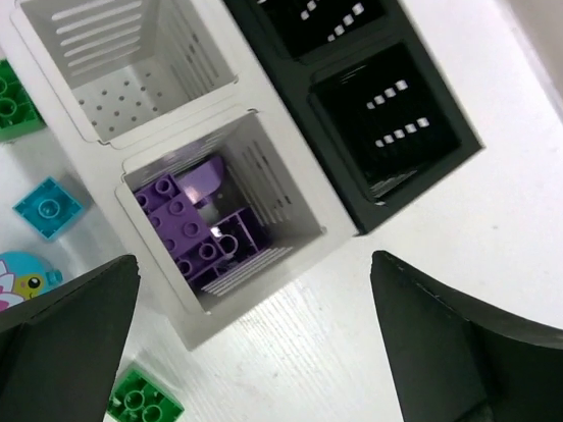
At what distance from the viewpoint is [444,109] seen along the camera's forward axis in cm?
25.2

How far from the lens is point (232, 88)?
0.206 metres

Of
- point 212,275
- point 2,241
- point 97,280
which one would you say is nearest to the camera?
point 97,280

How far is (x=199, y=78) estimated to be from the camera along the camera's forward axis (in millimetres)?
253

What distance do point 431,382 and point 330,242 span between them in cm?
12.2

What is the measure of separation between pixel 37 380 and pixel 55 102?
0.136 meters

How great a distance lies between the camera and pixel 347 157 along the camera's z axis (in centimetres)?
22.4

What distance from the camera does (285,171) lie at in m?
0.215

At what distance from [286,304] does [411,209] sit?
0.509 feet

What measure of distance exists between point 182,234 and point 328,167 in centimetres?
9.3

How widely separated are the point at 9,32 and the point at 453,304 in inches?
8.10

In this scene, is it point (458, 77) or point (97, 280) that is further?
point (458, 77)

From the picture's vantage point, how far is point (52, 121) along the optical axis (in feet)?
0.573

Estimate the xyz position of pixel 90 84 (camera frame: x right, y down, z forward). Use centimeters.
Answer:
(-13.6, -9.0, 28.1)

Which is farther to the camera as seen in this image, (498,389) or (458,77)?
(458,77)

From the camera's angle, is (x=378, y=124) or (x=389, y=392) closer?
(x=378, y=124)

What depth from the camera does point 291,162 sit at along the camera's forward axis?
212mm

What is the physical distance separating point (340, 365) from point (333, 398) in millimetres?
27

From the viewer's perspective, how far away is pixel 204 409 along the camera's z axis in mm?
304

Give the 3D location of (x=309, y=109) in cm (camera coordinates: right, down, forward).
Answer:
(1.5, -5.5, 22.0)

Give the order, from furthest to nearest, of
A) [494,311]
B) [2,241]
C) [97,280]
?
[2,241]
[97,280]
[494,311]

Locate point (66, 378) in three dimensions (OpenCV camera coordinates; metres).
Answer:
(-0.052, 0.040, 0.095)

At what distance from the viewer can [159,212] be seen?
234 millimetres
